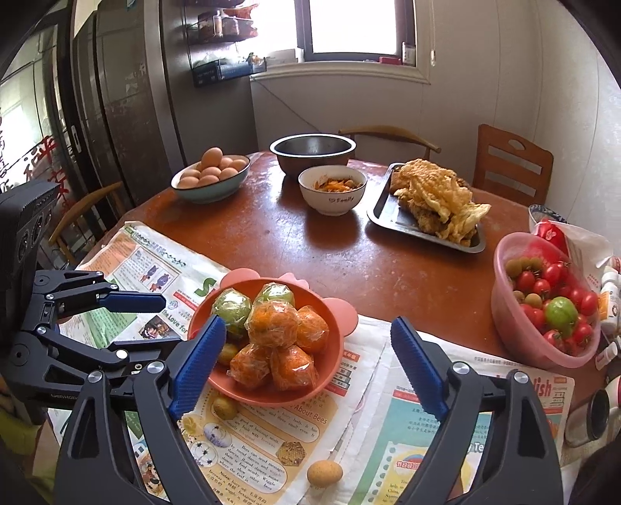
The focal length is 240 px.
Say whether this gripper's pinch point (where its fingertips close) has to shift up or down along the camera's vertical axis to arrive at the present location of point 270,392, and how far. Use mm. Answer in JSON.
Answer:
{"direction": "down", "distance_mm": 78}

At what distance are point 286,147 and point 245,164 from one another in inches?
4.64

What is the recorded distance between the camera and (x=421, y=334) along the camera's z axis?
0.221 metres

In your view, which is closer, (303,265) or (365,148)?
(303,265)

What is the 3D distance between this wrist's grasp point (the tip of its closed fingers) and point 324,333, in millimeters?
79

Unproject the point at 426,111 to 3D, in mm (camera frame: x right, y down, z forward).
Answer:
(549, -669, 850)

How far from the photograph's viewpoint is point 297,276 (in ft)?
0.972

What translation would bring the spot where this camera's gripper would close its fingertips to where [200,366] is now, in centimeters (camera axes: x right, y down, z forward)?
(-4.6, 0.9, -4.6)

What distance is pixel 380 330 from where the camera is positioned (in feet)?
0.759

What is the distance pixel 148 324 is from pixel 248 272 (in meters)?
0.150

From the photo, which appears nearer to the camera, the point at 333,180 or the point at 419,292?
the point at 419,292

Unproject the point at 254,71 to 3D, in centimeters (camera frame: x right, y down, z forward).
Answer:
(-23.2, -80.2, 78.8)

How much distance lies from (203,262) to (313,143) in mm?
401

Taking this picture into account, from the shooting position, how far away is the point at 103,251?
0.356 m

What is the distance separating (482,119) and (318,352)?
48.02 inches

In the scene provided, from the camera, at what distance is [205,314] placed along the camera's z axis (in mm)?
233

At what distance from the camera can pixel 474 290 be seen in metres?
0.259

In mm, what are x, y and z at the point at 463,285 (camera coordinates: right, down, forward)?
(207, 38, 267)

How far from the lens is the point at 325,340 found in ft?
0.667

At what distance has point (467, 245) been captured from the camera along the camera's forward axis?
0.308 m

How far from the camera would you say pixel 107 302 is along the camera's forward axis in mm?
137

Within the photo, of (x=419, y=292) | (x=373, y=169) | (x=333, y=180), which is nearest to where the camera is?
(x=419, y=292)

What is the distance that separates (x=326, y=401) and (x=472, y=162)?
122.1 centimetres

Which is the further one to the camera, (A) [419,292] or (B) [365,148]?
(B) [365,148]

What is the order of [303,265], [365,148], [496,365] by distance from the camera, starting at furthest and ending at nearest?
1. [365,148]
2. [303,265]
3. [496,365]

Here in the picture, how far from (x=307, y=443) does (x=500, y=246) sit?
0.956 ft

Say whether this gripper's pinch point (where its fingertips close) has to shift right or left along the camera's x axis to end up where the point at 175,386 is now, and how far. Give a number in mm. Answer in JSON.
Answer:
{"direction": "left", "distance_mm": 47}
